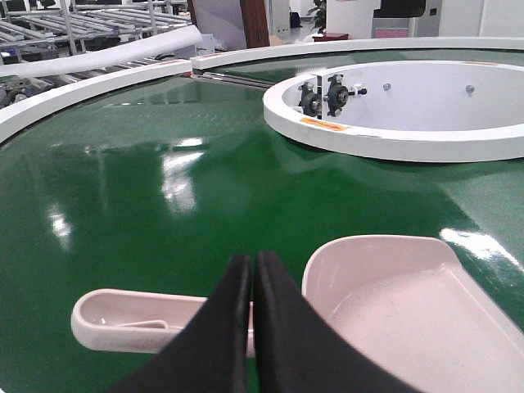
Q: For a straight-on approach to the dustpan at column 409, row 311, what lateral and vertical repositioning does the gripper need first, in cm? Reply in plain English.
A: Move 12.5 cm to the right and 14.0 cm down to align with the dustpan at column 409, row 311.
